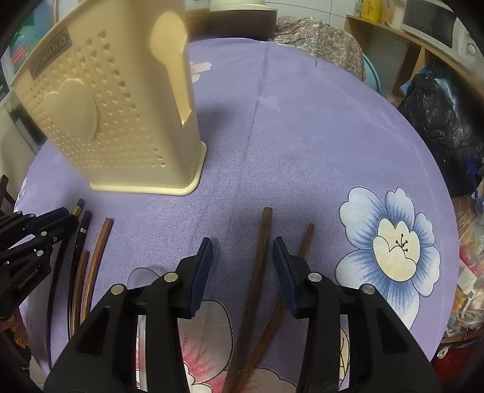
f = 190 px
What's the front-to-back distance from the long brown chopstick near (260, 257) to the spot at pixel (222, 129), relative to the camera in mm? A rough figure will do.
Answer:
~69mm
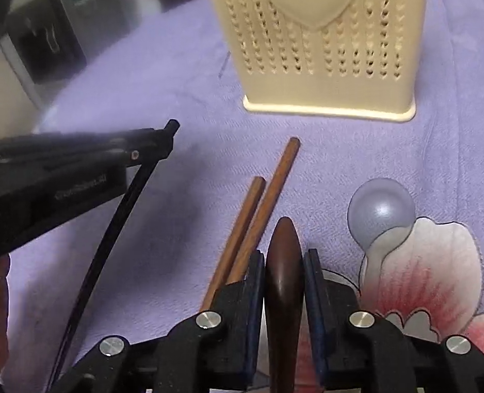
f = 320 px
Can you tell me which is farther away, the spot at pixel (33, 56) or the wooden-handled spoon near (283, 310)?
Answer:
the spot at pixel (33, 56)
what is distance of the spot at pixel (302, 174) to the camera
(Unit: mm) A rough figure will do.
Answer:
~193mm
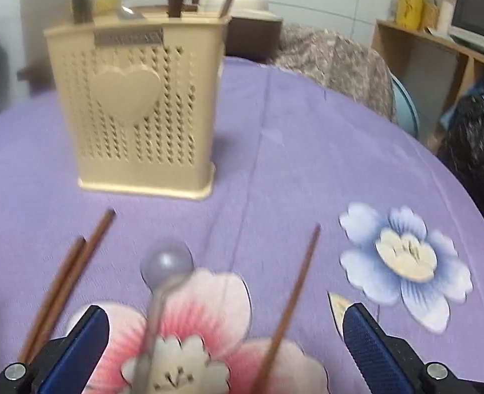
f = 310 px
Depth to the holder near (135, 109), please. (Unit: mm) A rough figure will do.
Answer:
~220mm
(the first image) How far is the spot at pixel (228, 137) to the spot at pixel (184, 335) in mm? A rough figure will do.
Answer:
~179mm
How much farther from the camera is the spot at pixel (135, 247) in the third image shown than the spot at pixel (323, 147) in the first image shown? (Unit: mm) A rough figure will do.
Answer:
47mm
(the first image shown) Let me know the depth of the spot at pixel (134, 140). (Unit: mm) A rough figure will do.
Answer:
~97mm
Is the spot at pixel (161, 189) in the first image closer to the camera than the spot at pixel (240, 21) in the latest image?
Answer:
yes
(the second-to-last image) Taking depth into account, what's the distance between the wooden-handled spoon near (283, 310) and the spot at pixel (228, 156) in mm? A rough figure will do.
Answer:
~133mm
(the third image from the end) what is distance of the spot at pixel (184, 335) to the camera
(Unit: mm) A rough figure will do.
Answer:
~94mm
